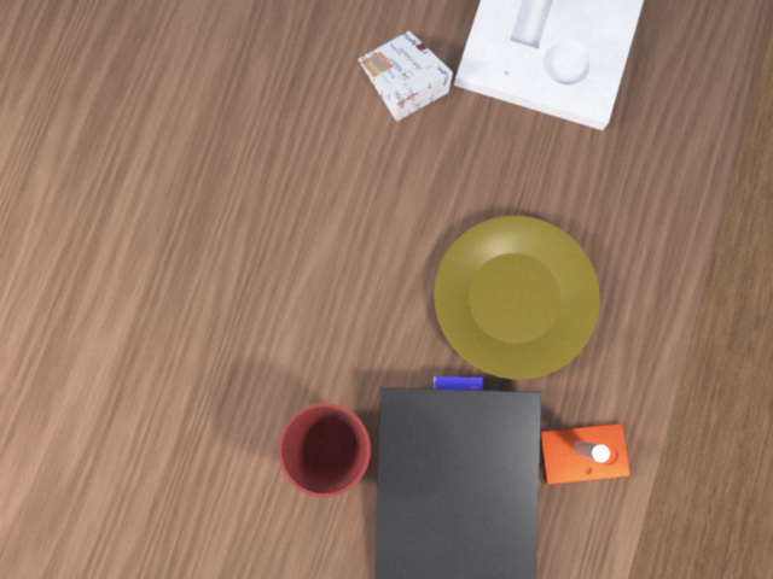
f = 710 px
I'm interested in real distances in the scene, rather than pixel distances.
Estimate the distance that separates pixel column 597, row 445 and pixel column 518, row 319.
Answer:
14.7 cm
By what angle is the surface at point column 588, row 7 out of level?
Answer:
0 degrees
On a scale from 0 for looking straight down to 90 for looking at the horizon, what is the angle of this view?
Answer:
9 degrees
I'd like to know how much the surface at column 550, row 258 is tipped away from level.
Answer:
25 degrees
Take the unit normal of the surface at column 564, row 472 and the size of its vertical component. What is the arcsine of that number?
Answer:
90 degrees
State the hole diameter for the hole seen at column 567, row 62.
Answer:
4.9 cm
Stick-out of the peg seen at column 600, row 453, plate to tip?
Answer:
6.5 cm
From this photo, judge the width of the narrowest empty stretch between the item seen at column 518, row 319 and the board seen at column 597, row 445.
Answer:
5.2 cm
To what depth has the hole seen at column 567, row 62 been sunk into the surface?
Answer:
0.7 cm
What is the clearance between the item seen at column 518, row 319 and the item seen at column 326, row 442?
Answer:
11.8 cm
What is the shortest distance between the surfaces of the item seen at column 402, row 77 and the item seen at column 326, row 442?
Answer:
29.7 cm
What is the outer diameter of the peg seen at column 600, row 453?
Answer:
1.5 cm
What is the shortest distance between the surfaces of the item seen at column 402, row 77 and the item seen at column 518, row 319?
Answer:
13.9 cm
